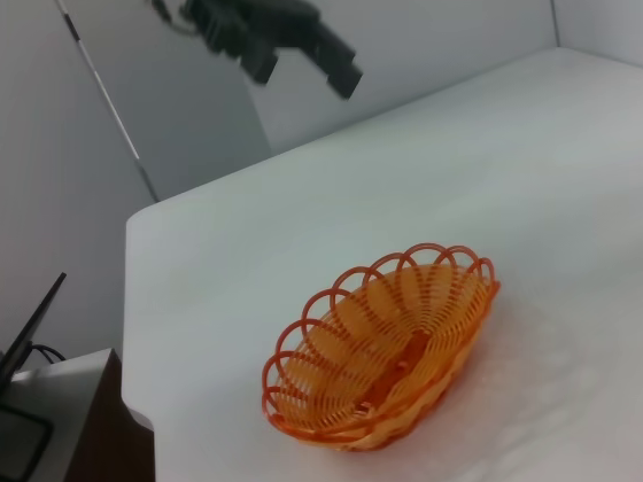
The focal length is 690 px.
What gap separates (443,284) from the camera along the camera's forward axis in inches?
19.27

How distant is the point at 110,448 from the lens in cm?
97.8

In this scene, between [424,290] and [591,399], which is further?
[424,290]

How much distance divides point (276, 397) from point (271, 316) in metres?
0.111

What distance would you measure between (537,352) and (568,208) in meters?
0.175

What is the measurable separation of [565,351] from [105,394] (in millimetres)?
763

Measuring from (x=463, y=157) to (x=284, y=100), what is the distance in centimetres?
27.4

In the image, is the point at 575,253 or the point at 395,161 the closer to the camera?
the point at 575,253

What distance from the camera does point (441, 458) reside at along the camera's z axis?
376mm

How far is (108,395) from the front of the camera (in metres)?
1.016

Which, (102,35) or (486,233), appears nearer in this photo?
(486,233)

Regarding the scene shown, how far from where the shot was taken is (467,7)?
2.847 ft

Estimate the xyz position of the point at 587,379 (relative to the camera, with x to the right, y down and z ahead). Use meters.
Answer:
(0.150, 0.078, 0.391)

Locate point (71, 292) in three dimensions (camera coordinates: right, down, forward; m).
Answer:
(-0.450, 0.093, 1.277)

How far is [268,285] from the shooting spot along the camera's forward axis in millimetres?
606

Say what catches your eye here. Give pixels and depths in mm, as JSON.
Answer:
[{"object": "drop-off", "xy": [134, 409], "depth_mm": 514}]

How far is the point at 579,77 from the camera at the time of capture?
2.610 ft

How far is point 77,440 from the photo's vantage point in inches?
36.27
